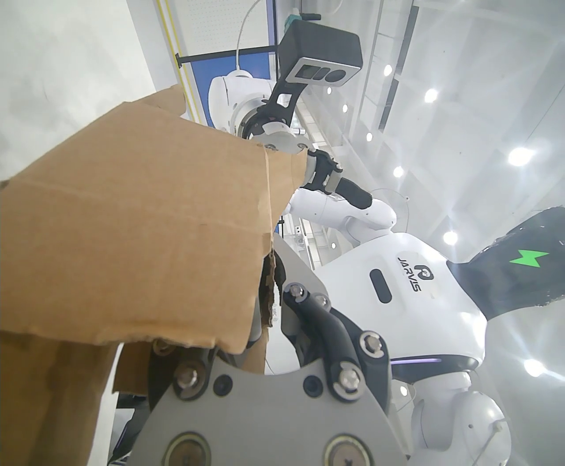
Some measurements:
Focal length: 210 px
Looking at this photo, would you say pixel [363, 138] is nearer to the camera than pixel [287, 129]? no
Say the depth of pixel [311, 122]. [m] Roughly 6.36 metres from the viewpoint.
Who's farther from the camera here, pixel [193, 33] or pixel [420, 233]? Pixel [420, 233] is further away.
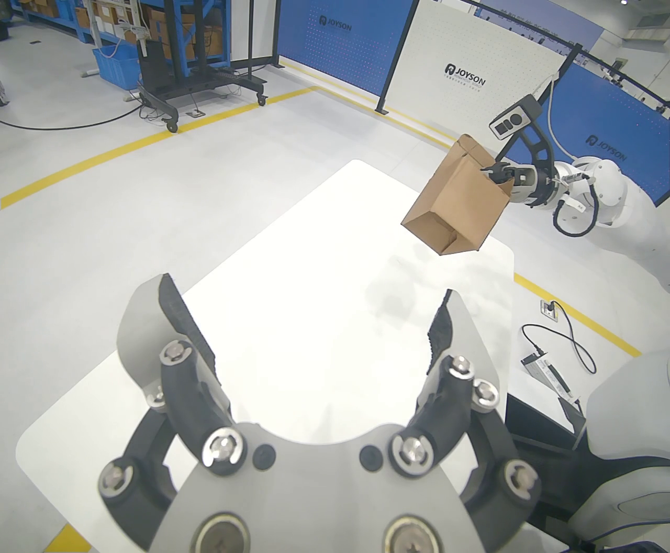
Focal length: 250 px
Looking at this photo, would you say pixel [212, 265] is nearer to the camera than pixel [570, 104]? yes
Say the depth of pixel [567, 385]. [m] Roughly 1.22 metres from the viewpoint.
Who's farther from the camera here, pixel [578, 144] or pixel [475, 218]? Pixel [578, 144] is further away.
